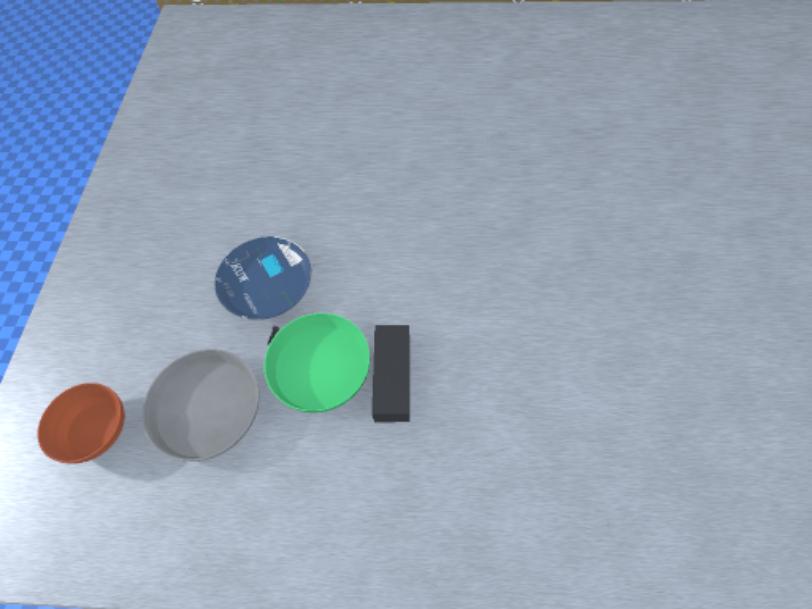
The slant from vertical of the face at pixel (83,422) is 89°.
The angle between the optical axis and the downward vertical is 29°.
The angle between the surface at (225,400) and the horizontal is 0°.
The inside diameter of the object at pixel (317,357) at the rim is 126 millimeters.
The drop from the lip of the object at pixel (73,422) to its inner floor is 30 millimeters.
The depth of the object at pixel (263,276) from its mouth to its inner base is 15 millimeters.
